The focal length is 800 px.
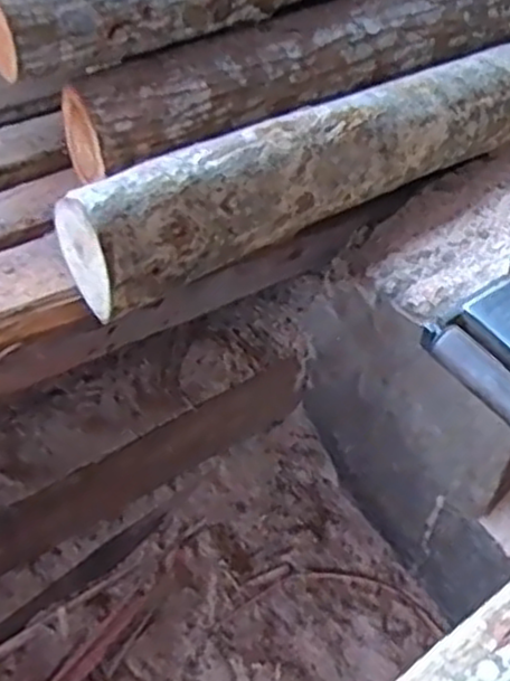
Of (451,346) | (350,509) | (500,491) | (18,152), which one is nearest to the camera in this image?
(451,346)

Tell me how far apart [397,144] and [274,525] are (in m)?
0.77

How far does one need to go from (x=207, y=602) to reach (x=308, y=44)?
0.97 meters

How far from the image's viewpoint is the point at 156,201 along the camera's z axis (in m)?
1.00

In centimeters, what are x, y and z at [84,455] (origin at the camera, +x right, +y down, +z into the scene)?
(-27.3, 18.2, 132.8)

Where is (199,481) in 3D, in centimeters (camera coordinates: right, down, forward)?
(-10.0, 25.7, 151.8)

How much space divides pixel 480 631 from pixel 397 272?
2.057 ft

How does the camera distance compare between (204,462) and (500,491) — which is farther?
(204,462)

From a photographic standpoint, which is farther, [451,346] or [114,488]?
[114,488]

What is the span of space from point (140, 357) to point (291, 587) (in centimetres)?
50.3

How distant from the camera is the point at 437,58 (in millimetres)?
1314

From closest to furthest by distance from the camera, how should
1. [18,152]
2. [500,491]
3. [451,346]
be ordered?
[451,346]
[500,491]
[18,152]

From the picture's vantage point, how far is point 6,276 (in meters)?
1.10

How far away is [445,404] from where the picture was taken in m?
1.16

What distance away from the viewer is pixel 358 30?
1.21 m

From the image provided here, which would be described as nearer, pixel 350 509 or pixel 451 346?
pixel 451 346

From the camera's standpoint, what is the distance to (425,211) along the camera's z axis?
4.196 feet

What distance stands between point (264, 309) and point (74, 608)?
61.8 centimetres

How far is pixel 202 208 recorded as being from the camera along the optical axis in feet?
3.35

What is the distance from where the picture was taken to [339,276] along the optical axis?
124.7 centimetres

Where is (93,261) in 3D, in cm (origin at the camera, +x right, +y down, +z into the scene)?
(-20.0, -10.0, 100.4)

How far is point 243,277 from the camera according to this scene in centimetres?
125.9

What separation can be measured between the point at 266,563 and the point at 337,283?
574 mm
